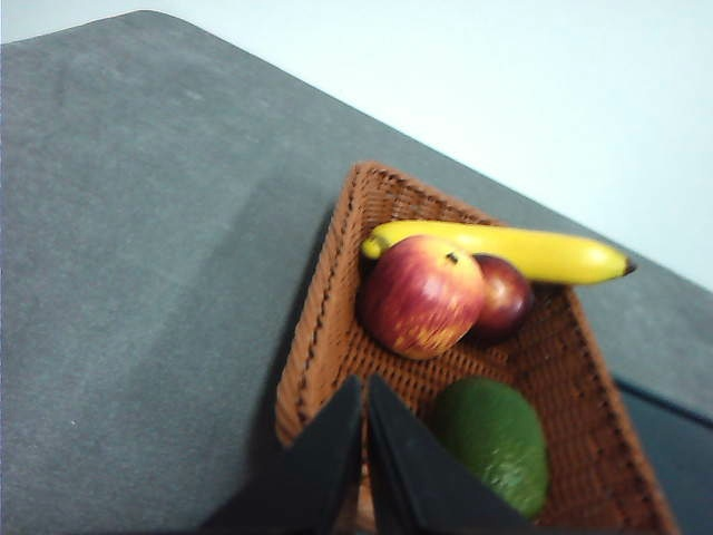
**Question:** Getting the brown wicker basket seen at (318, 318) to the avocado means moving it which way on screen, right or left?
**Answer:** right

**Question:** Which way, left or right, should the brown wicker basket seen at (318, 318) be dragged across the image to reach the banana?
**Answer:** right

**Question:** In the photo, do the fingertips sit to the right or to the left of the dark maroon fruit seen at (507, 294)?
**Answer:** left

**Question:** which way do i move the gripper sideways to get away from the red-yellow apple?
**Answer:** left

